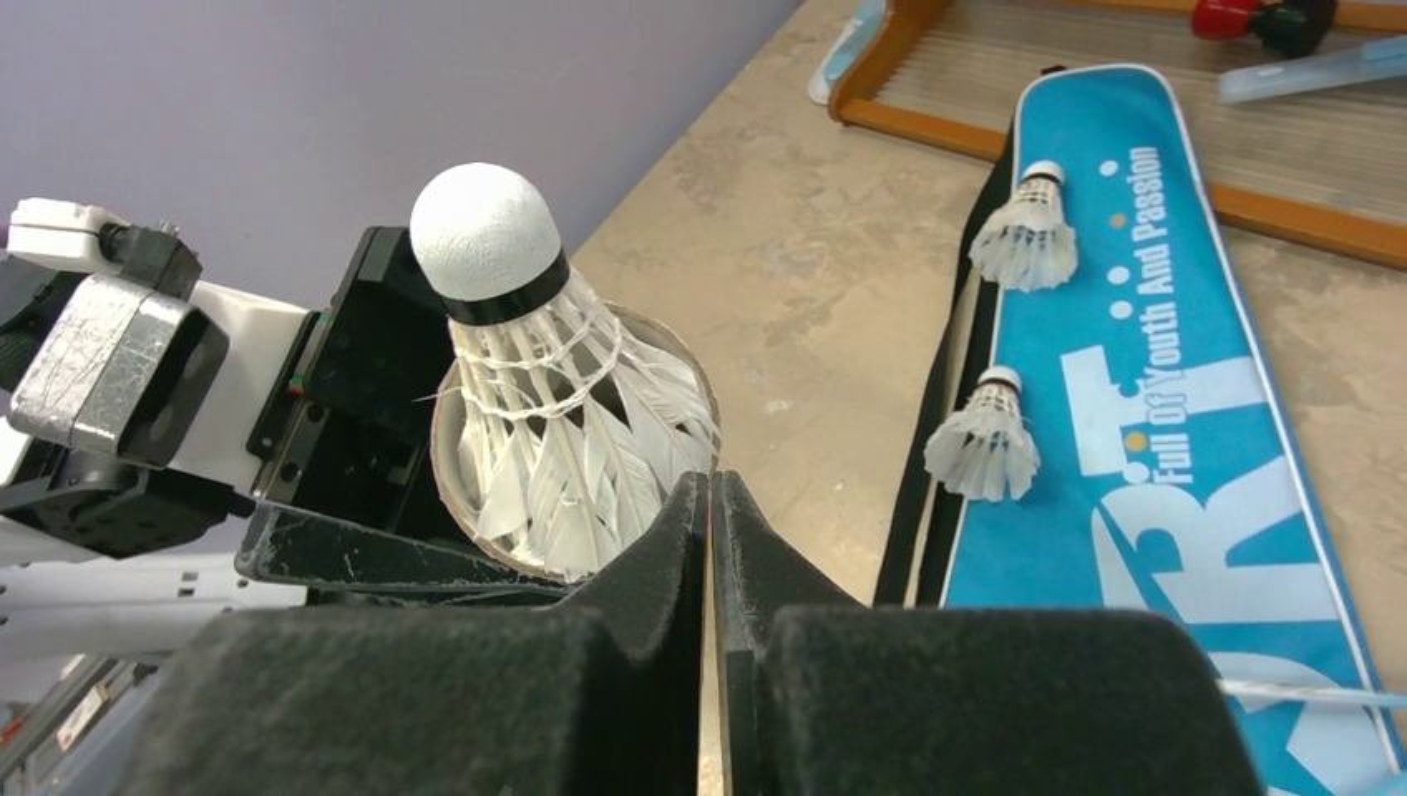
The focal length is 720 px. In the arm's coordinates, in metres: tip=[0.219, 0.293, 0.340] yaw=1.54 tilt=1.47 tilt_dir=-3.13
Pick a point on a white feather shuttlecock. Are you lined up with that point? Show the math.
White feather shuttlecock: pixel (1022, 256)
Spot straight below the gripper: (968, 718)
Offset right in the picture ≈ 0.092 m
Offset up in the picture ≈ 0.266 m
Picture right, in the arm's axes = (cos(yaw), sin(yaw)) = (cos(1.54), sin(1.54)) = (0.031, 1.000)
Picture up, in the arm's axes = (-sin(yaw), cos(yaw)) = (-1.000, 0.031)
Move = offset right * picture right + offset up * picture up = 0.092 * (0.031, 1.000) + 0.266 * (-1.000, 0.031) = (-0.263, 0.100) m
New position = tip + move = (0.219, 0.293) + (-0.263, 0.100) = (-0.044, 0.393) m
Length of the move = sqrt((-0.263)^2 + 0.100^2) = 0.281 m
Lined up (within 0.02 m)? 0.281 >= 0.02, so no
